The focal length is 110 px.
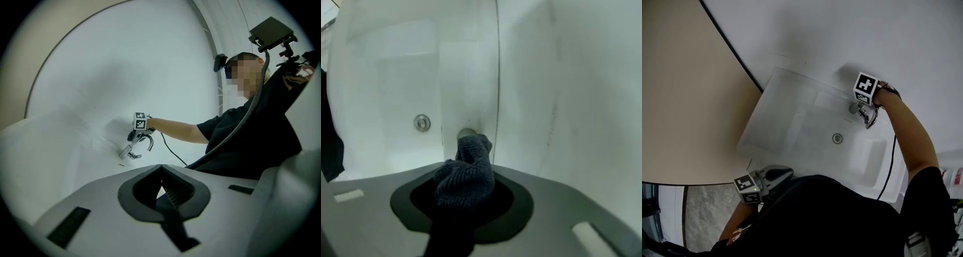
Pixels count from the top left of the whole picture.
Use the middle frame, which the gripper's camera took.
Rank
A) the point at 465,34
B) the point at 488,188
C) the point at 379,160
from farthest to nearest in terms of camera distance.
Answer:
the point at 379,160, the point at 465,34, the point at 488,188

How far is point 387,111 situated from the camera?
11.88 inches

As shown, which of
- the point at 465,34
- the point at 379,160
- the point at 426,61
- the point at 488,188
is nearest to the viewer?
the point at 488,188

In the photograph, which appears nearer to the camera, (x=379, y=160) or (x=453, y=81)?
(x=453, y=81)

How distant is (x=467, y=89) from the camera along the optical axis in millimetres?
233

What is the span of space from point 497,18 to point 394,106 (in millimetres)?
418

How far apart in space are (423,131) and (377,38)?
363mm

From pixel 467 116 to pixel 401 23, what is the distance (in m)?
0.325

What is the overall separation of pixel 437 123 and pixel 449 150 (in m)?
0.127

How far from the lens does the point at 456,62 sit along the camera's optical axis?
210mm

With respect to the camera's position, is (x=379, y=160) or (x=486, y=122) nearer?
(x=486, y=122)

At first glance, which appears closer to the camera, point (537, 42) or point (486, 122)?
point (537, 42)

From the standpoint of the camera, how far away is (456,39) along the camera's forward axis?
7.45 inches

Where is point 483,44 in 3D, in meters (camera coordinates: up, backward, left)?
(0.185, -0.191, -0.011)

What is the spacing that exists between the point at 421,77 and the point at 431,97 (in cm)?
7.3

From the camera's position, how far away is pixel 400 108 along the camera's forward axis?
31.0cm

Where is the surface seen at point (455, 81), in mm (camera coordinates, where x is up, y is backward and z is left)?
(110, -226, 61)

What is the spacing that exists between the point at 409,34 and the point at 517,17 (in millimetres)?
286

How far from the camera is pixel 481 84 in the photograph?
0.739 feet

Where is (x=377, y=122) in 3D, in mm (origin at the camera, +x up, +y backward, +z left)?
(7, -299, 403)

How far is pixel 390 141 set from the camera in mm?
343

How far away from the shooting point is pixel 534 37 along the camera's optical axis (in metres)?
0.092

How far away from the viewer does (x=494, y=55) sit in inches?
7.22
